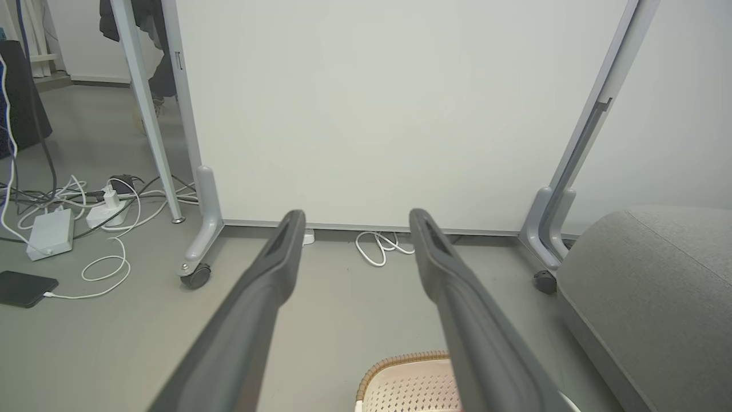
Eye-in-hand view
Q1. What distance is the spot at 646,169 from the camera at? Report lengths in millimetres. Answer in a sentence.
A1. The depth of the spot at 646,169 is 782 mm.

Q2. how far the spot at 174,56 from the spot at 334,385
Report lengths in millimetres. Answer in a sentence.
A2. Taking depth into account, the spot at 174,56 and the spot at 334,385 are 749 mm apart.

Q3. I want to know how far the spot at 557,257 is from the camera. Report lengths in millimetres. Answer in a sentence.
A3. The z-distance from the camera to the spot at 557,257 is 805 mm.

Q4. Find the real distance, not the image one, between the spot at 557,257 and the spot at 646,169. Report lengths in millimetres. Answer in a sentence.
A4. The distance from the spot at 557,257 to the spot at 646,169 is 366 mm.

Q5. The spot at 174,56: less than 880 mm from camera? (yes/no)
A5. Yes.

